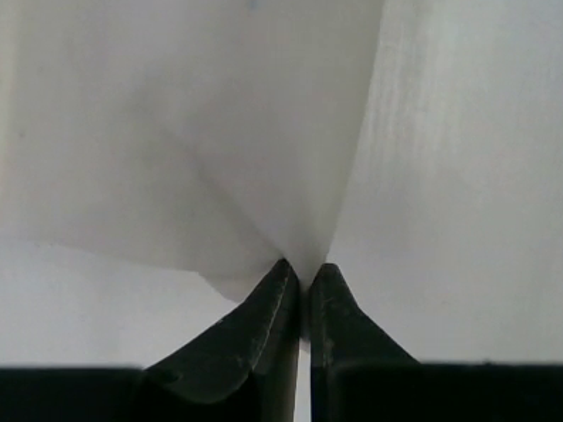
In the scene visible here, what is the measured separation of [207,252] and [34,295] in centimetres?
8.1

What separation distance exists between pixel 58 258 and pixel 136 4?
0.360 ft

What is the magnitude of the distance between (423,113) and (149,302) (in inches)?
5.69

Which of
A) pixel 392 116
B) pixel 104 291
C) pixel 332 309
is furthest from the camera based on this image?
pixel 104 291

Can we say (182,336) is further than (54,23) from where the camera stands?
Yes

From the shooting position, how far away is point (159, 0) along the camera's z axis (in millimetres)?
204

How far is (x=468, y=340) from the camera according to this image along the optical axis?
270 mm

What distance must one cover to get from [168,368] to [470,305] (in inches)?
8.34

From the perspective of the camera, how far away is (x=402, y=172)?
0.236m

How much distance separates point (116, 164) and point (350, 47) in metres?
0.101

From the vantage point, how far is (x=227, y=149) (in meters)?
0.216

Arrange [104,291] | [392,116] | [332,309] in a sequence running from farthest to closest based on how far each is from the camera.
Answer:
1. [104,291]
2. [392,116]
3. [332,309]

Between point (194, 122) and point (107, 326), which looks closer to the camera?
point (194, 122)

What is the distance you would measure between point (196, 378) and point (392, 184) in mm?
176

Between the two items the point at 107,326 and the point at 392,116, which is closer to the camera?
the point at 392,116

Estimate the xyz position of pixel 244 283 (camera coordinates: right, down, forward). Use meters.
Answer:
(-0.015, 0.031, 0.238)

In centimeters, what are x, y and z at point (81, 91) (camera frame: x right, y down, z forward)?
(-7.2, -4.4, 20.7)

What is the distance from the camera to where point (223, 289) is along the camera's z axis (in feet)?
0.789

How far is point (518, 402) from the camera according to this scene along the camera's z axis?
0.107ft

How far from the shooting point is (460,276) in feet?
0.840

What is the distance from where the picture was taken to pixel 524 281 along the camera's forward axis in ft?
0.851

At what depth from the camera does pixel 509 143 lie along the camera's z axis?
0.234 metres

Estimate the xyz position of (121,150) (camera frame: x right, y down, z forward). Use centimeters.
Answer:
(-6.0, -2.3, 21.3)
